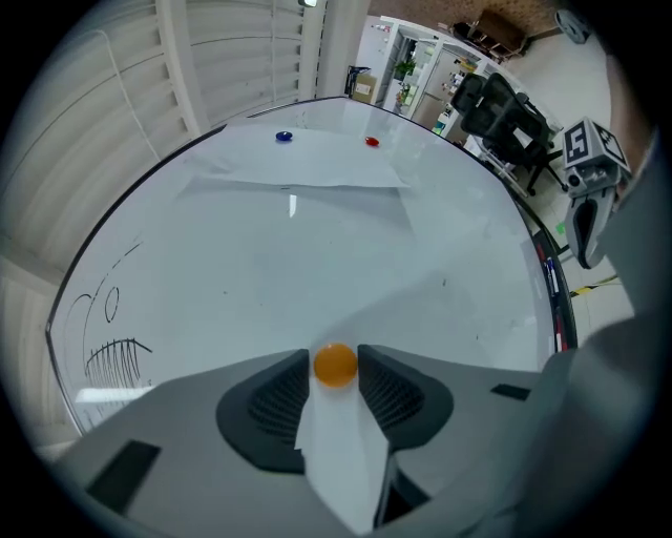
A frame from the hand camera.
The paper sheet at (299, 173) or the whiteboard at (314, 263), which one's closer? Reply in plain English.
Between the whiteboard at (314, 263) and the paper sheet at (299, 173), the one closer to the camera is the whiteboard.
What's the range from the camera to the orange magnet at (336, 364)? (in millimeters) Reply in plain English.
The camera is separated from the orange magnet at (336, 364) by 99 mm.
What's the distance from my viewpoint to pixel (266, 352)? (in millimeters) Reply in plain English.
From the viewpoint of this photo, pixel (266, 352) is 105 mm away.
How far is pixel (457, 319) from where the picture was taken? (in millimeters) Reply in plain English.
The depth of pixel (457, 319) is 142 mm.
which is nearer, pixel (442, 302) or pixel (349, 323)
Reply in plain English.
Comparing pixel (442, 302) and pixel (349, 323), the smaller distance from the camera belongs to pixel (349, 323).
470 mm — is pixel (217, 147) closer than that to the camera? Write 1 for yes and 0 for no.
1
